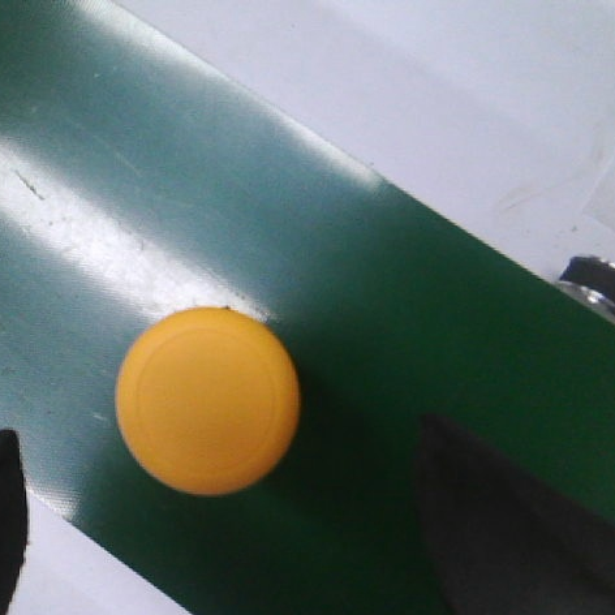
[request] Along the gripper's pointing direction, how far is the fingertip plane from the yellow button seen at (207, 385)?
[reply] ~0.030 metres
